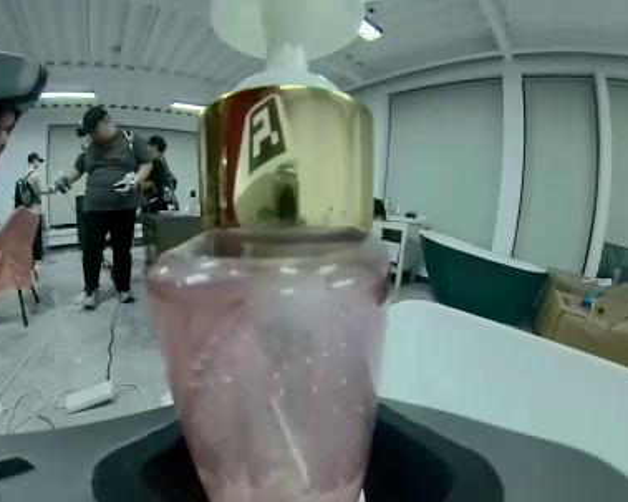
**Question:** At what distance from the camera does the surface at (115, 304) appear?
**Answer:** Approximately 176.7 centimetres.

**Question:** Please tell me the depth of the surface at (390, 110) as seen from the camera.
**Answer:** Its depth is about 356.1 centimetres.

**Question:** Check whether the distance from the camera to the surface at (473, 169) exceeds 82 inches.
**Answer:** Yes

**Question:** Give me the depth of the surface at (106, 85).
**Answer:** About 298.9 centimetres from the camera.

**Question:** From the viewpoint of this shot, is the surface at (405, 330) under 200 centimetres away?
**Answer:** Yes

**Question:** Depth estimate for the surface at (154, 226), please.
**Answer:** Depth: 128.8 centimetres.

